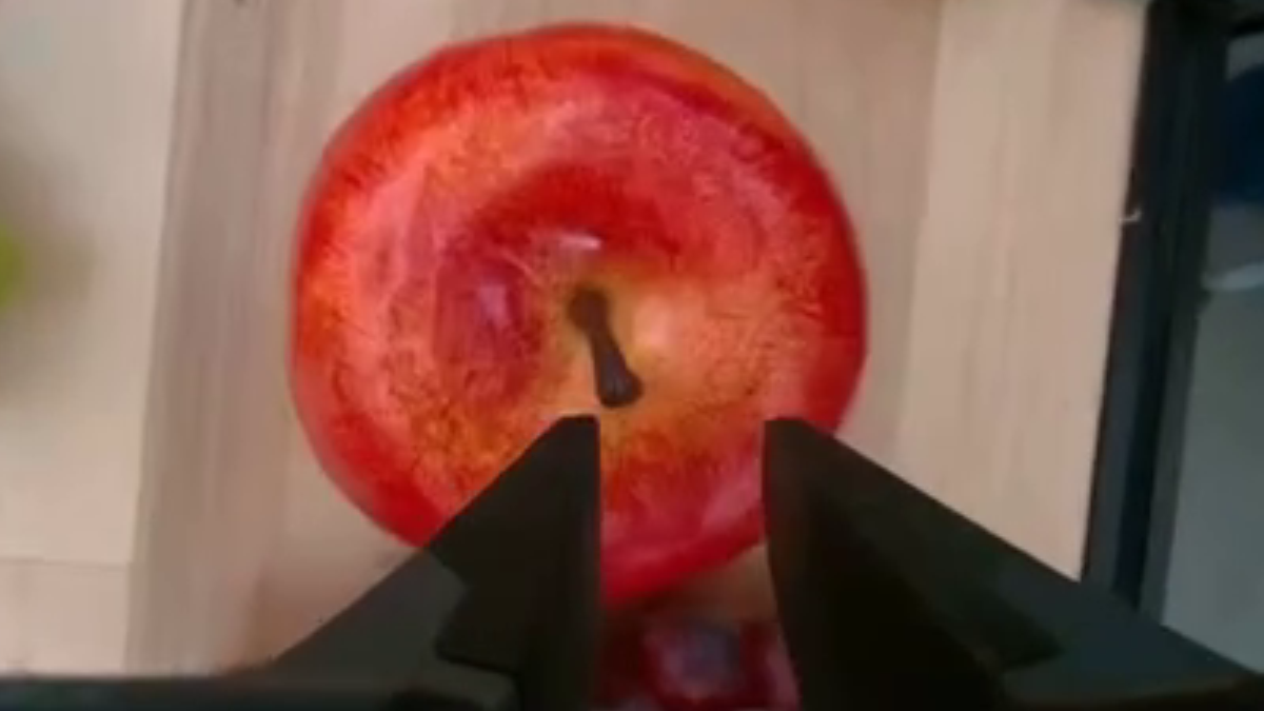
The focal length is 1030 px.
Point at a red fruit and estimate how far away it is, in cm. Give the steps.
Pixel: (690, 649)
Edge pixels: (643, 666), (744, 666)
Span in pixels = 744 - 643 = 101 px
Real span: about 1.6 cm
Distance from the camera = focal length * real span / span in pixels = 1030 * 1.6 / 101 = 16.3 cm
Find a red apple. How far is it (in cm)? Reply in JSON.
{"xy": [579, 238], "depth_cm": 12.9}
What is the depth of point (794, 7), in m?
0.20
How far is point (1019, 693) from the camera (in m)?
0.06
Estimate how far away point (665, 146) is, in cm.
13.3
